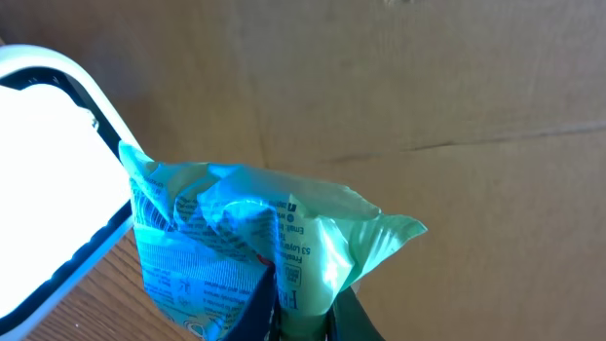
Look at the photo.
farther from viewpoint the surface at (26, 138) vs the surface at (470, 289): The surface at (470, 289).
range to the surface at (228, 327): 3.9in.
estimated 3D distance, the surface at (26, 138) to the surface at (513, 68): 9.4in.
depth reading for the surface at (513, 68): 7.2in.
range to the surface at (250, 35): 7.3in.
